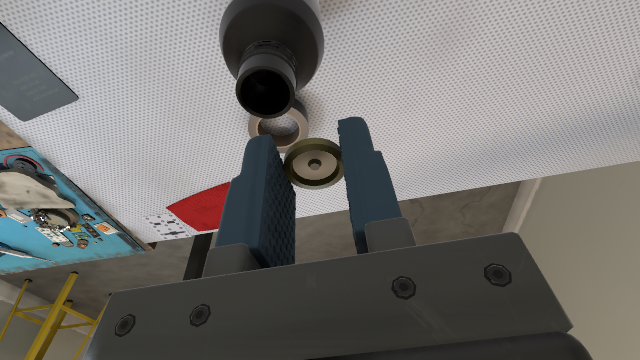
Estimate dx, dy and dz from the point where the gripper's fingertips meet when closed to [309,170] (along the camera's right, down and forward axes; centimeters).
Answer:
(-0.2, 0.4, 0.2)

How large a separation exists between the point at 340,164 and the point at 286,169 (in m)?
0.023

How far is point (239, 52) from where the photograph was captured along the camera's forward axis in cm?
14.3

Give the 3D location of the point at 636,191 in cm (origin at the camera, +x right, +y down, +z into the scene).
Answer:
(96.9, 3.5, 93.0)

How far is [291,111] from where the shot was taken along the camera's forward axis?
0.907 feet

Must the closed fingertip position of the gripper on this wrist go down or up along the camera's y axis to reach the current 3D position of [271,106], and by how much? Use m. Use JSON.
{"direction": "up", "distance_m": 0.026}

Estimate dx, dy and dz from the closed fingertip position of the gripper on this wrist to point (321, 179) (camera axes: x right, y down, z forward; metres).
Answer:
(0.003, 0.008, 0.006)

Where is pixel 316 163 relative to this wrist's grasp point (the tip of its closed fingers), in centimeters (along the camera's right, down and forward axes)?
(0.1, 0.1, -0.3)

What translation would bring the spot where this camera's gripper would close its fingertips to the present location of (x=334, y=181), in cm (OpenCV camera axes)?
(0.9, 0.9, 0.4)

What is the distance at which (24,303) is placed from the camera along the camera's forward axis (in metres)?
2.111

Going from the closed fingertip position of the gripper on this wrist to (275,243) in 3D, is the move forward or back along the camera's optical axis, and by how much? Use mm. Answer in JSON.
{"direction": "back", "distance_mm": 32}

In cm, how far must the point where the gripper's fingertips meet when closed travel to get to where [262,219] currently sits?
4.7

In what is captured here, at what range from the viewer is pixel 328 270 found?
0.066 m

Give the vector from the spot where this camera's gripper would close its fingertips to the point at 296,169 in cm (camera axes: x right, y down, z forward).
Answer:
(-0.8, 0.4, 0.1)

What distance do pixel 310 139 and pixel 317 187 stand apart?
0.99 inches

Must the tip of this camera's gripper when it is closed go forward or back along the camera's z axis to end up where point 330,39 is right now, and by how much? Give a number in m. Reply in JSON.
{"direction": "forward", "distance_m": 0.119}

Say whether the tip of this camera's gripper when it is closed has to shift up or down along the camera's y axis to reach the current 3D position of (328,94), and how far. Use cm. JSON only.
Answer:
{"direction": "up", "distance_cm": 7.2}

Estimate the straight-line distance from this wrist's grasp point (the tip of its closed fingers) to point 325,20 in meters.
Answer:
0.160

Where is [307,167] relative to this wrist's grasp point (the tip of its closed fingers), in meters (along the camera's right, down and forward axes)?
(-0.003, 0.003, 0.001)

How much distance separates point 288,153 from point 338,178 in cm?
2.5
